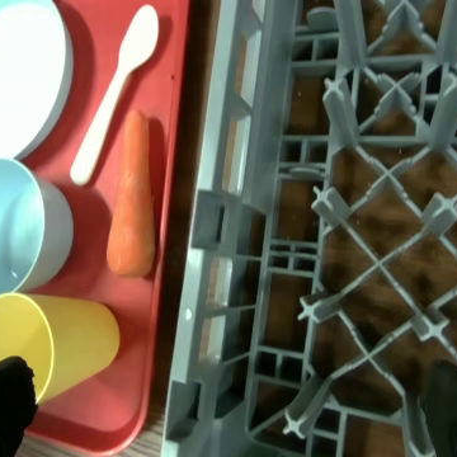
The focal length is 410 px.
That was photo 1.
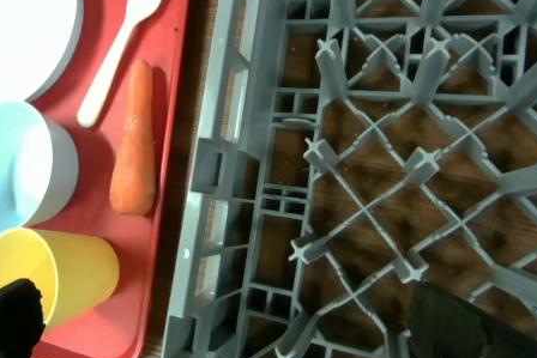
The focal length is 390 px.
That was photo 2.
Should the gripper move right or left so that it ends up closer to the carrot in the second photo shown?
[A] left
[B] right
A
